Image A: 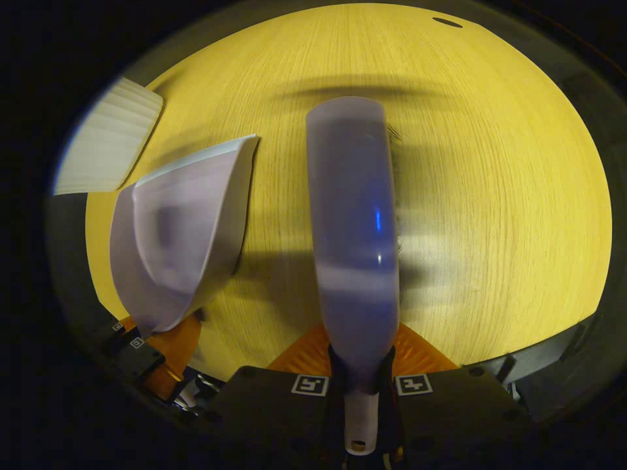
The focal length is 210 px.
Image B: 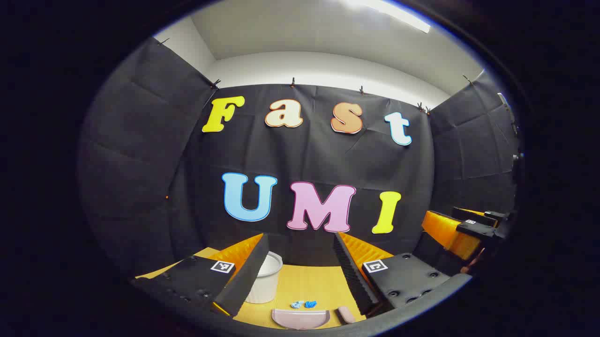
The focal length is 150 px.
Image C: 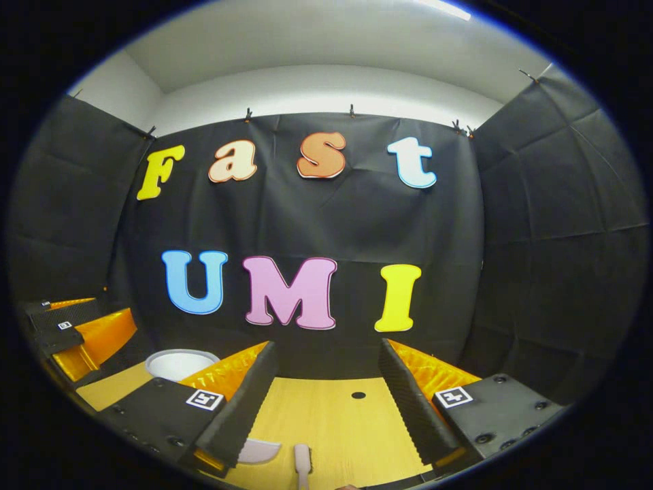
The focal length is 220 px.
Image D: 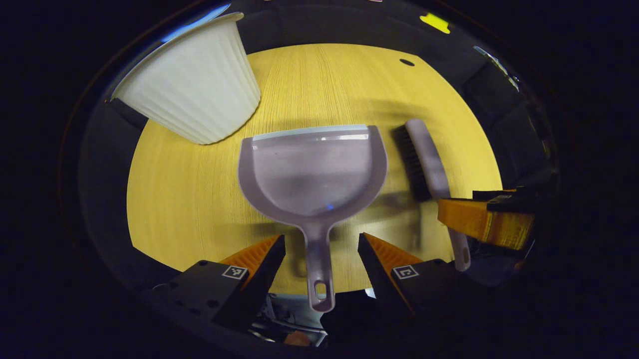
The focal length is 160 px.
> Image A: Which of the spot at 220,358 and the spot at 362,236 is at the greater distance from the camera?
The spot at 220,358
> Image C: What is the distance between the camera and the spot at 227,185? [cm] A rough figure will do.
72 centimetres
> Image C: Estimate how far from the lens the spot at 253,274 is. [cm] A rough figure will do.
71 centimetres
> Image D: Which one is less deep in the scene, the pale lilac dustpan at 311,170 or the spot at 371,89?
The pale lilac dustpan at 311,170
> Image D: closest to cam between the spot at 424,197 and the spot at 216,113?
The spot at 216,113
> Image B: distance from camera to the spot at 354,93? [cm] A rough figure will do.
83 centimetres
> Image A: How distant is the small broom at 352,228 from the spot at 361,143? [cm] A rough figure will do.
4 centimetres
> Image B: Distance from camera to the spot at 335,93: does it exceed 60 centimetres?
Yes
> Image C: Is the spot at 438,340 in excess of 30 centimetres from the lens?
Yes
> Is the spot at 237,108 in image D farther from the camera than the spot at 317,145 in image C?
No
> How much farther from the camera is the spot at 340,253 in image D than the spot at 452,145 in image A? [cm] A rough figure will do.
7 centimetres
